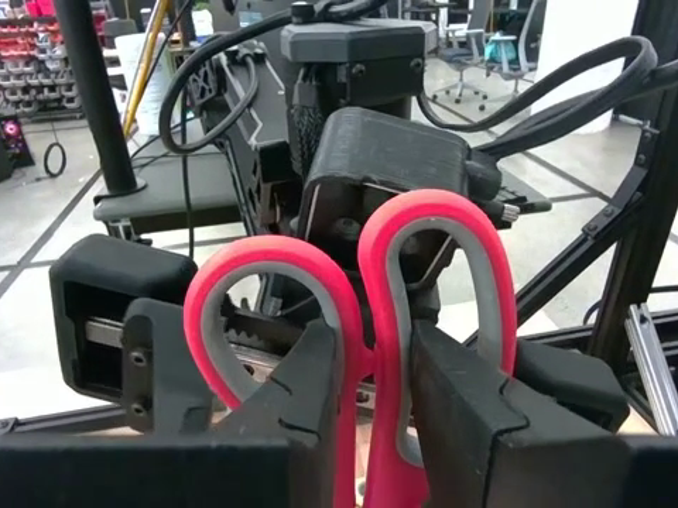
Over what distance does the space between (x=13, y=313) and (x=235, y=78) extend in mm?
2435

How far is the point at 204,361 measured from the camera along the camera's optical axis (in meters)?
0.106

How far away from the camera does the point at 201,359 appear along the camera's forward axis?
10.6 centimetres

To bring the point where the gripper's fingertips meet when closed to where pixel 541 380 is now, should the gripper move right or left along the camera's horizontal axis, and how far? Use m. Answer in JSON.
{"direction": "right", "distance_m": 0.050}

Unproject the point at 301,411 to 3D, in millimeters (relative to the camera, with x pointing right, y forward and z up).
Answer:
(-5, 64, -22)

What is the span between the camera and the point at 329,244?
0.486 feet

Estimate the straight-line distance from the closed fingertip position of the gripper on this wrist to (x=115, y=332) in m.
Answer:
0.093

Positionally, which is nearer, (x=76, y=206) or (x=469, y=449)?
(x=469, y=449)

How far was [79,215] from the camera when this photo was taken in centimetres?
323.8

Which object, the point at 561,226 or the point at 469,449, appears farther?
the point at 561,226

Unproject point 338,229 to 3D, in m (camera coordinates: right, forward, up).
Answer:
(0.000, 0.145, 0.008)

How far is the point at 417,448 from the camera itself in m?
0.107

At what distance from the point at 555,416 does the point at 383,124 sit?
9.8cm

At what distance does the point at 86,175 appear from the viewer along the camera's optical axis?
3964 mm

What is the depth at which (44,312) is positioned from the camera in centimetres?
222.5

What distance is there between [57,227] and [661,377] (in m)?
3.448

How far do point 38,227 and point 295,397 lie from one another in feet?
12.006

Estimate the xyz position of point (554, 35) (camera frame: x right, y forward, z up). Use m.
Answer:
(1.802, 3.832, 1.827)

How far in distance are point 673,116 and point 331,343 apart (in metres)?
0.437

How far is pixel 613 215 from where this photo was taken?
1.419 ft

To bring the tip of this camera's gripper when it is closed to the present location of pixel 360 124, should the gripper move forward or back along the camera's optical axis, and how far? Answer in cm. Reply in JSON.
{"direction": "forward", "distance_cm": 2.9}

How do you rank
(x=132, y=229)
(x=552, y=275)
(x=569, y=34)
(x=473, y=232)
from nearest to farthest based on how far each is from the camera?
(x=473, y=232), (x=552, y=275), (x=132, y=229), (x=569, y=34)

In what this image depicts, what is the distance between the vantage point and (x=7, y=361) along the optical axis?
6.316 feet

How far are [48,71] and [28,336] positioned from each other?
406.1 centimetres

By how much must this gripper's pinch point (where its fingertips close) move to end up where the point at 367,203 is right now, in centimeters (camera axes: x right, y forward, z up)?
(-0.1, 2.7, 3.5)

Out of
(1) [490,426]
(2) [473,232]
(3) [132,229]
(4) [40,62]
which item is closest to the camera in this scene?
(1) [490,426]

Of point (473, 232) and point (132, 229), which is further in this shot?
point (132, 229)
